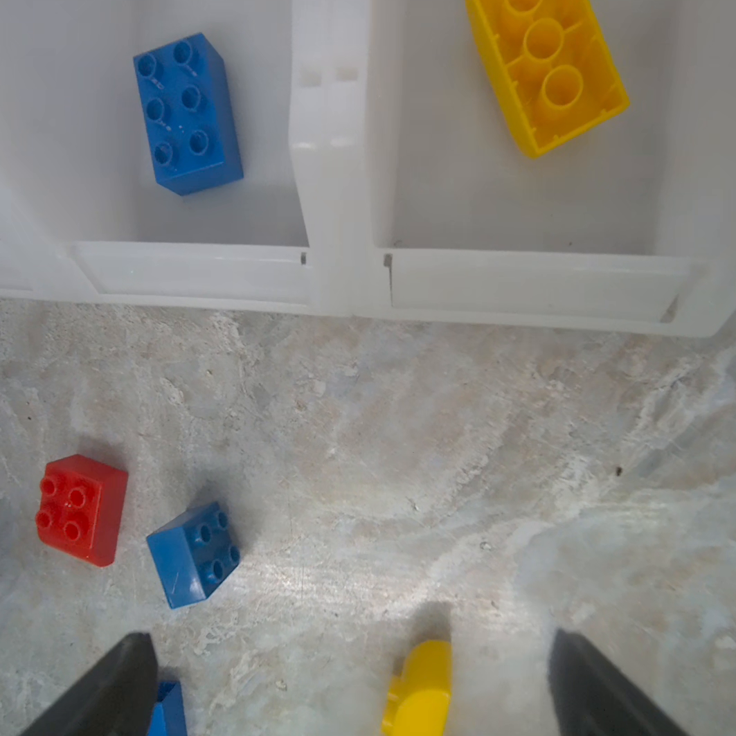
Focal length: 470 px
Suppose the blue eight-stud plastic brick at (188, 111) and the long yellow plastic brick at (541, 66) swapped spots. In the image, which side of the long yellow plastic brick at (541, 66) would the blue eight-stud plastic brick at (188, 111) then be on: right or left?
right
From this camera angle, which side of the long yellow plastic brick at (541, 66) should you avoid searching to find the blue eight-stud plastic brick at (188, 111): left or right?
right
Reading the image line by line, starting at the top like a page of text, which of the yellow curved plastic brick at (417, 714) or the blue eight-stud plastic brick at (188, 111) comes earlier?
the blue eight-stud plastic brick
